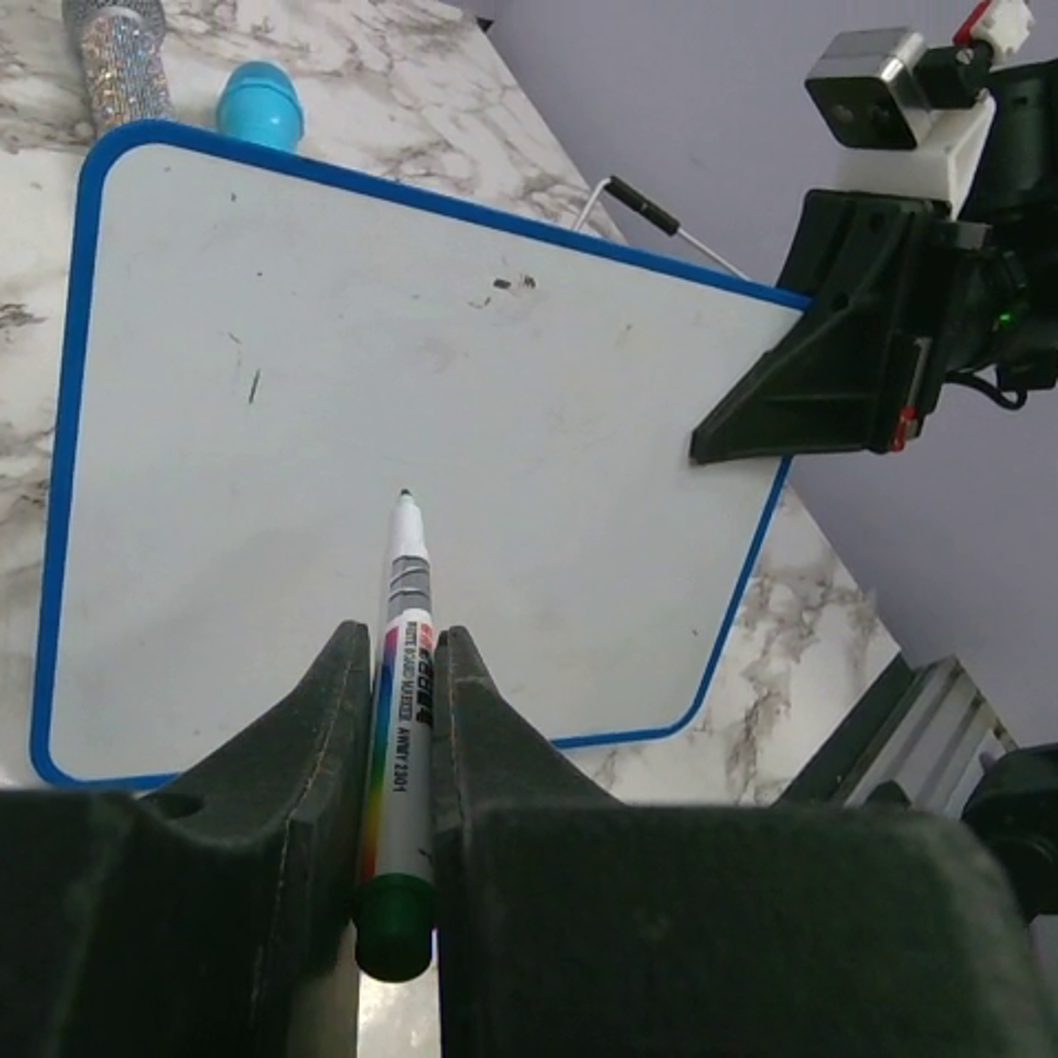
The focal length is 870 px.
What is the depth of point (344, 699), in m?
0.110
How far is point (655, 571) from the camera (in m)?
0.374
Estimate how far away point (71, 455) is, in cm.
24.3
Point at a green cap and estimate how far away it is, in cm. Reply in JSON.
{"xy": [397, 902], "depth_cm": 9.1}
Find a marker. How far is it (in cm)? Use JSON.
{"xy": [397, 832], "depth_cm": 10.0}
